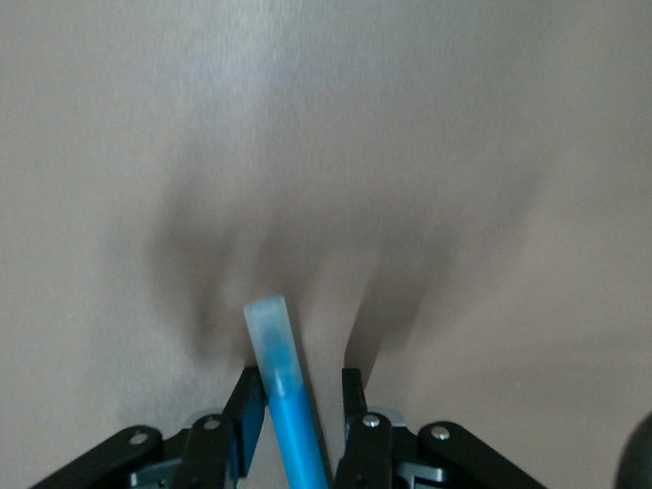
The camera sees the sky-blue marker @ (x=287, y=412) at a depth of 14.4 cm.
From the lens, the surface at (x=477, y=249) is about 15.5 cm away.
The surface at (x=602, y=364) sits 17.4 cm from the camera.
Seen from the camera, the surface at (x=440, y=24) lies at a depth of 13.6 cm.
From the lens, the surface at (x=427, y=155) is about 14.5 cm away.
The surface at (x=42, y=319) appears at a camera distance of 14.1 cm.
